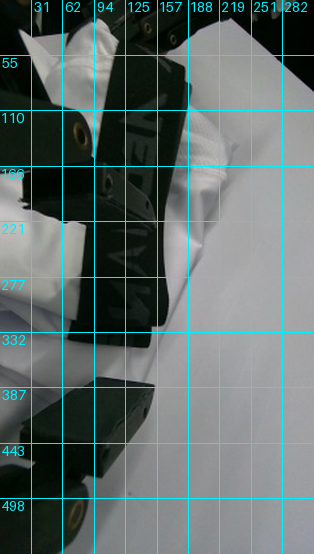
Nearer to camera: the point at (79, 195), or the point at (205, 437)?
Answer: the point at (79, 195)
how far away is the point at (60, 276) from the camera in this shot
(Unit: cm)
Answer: 13.1 cm
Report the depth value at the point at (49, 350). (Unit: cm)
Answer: 12.6 cm
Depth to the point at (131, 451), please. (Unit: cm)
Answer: 12.1 cm
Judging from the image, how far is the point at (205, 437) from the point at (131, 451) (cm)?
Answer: 3.7 cm
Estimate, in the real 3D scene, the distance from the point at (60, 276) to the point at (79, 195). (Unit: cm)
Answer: 7.5 cm
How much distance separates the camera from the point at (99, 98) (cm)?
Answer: 15.2 cm
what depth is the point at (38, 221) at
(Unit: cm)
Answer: 14.1 cm
